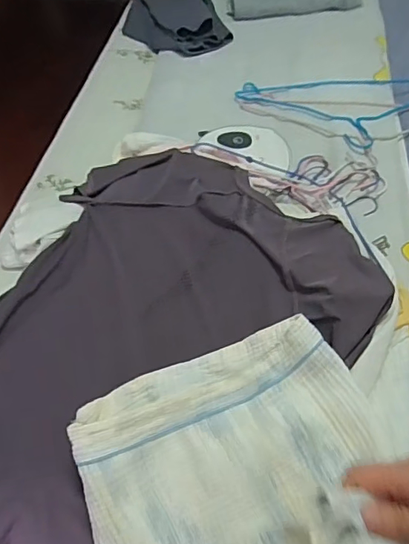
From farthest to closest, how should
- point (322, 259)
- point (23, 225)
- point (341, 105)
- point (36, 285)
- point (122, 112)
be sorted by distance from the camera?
point (122, 112) > point (341, 105) > point (23, 225) > point (36, 285) > point (322, 259)

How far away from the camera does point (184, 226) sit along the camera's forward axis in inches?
24.69

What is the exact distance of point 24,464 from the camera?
49.3cm

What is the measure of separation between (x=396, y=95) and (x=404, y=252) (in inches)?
16.11

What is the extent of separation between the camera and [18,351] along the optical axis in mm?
584

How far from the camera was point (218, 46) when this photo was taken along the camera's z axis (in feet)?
3.280

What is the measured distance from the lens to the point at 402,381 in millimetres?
482

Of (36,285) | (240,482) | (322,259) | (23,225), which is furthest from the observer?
(23,225)

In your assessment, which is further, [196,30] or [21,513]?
[196,30]

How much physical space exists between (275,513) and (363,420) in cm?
11.9

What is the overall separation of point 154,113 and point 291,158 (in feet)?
0.904

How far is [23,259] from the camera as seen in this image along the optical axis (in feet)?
2.237

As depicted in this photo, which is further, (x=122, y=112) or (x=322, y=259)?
(x=122, y=112)

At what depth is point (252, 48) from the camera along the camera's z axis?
38.37 inches

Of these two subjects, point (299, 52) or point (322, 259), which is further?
point (299, 52)

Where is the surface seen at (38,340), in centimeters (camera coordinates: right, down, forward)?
(-20.0, 8.5, 58.7)

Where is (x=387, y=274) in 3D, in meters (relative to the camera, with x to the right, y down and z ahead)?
(0.219, 0.004, 0.556)

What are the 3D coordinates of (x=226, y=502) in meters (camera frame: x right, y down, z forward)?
(0.020, 0.214, 0.418)

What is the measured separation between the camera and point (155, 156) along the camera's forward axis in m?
0.741

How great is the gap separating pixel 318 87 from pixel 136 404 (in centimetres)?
67.0

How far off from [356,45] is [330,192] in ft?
1.422

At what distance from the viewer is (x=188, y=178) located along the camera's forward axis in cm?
68.2

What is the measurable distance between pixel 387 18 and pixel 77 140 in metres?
0.703
